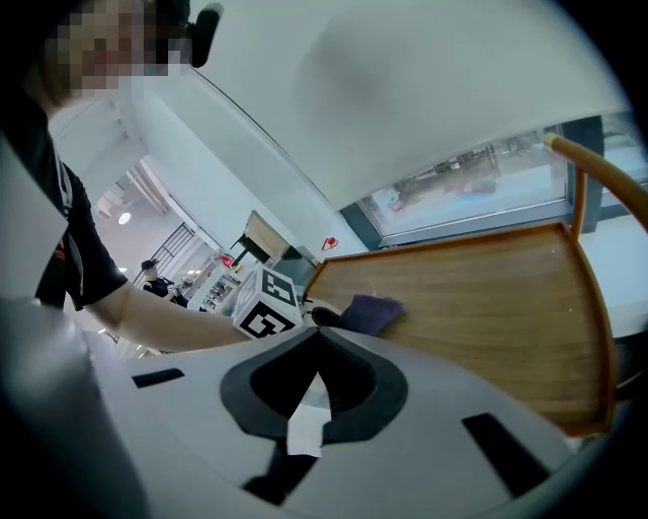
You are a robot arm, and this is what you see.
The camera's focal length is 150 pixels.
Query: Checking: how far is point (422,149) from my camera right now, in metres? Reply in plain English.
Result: Measured from the camera, point (422,149) is 0.305 metres away.
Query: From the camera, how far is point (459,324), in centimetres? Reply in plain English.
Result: Measured from the camera, point (459,324) is 16.3 centimetres away.
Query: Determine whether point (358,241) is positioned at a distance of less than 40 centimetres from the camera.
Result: No.
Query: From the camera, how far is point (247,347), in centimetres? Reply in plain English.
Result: In this image, the depth of point (247,347) is roughly 7.0 centimetres.
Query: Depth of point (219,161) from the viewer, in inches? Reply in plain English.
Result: The range from the camera to point (219,161) is 17.9 inches.
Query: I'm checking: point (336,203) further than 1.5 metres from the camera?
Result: No.
